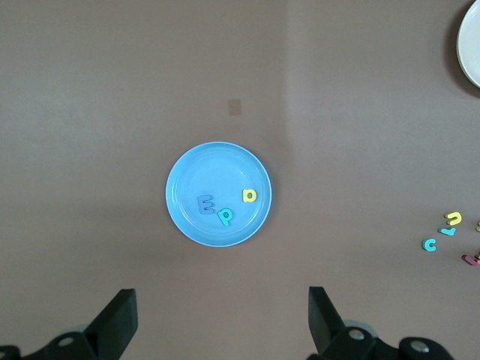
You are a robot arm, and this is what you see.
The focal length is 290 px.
The gripper's remaining advance to be level with the blue plate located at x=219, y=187 is 39.6 cm.
In the wrist camera frame, the gripper points at the blue plate by going up.
With the gripper as reference, the blue plate sits to the left.
